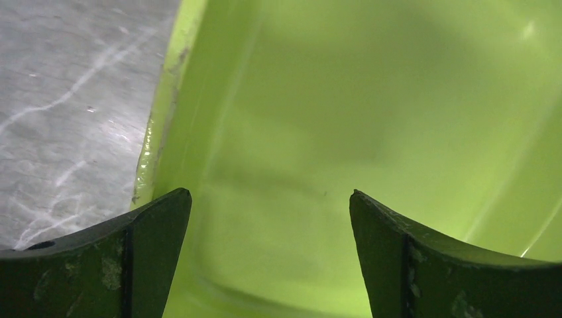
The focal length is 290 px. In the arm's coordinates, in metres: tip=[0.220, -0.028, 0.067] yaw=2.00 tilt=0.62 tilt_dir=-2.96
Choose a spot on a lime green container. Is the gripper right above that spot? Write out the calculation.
Lime green container: at (329, 97)
Where the gripper would land: (257, 161)
Error right in the picture ≈ 0.050 m
Error up in the picture ≈ 0.044 m
Picture right, in the arm's axes = (cos(yaw), sin(yaw)) = (cos(2.00), sin(2.00)) = (-0.416, 0.909)
Picture up, in the arm's axes = (-sin(yaw), cos(yaw)) = (-0.909, -0.416)
Move = error right * picture right + error up * picture up = 0.050 * (-0.416, 0.909) + 0.044 * (-0.909, -0.416) = (-0.061, 0.027) m
New position = tip + move = (0.220, -0.028) + (-0.061, 0.027) = (0.159, -0.001) m
Length of the move = sqrt((-0.061)^2 + 0.027^2) = 0.067 m
Lined up (within 0.02 m)? 0.067 >= 0.02, so no
